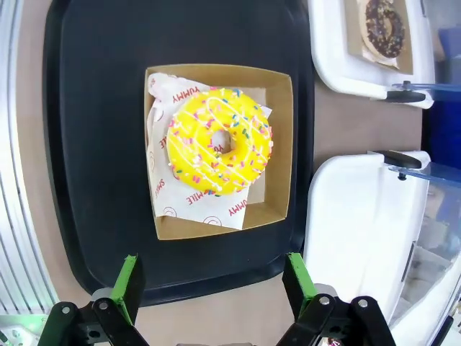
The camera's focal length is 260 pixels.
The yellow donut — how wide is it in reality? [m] 0.09 m.
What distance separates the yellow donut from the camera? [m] 0.21 m.
